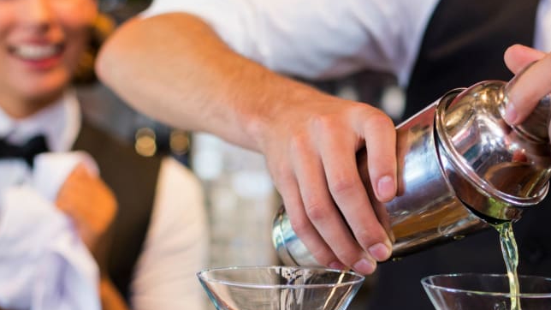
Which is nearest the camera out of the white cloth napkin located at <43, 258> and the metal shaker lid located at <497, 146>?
Should be the metal shaker lid.

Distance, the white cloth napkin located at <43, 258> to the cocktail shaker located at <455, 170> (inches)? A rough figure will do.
That's roughly 28in.

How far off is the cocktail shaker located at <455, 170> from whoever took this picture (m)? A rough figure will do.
It's 0.99m away.

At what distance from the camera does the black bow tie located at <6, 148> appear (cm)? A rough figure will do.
Estimated at 190cm.

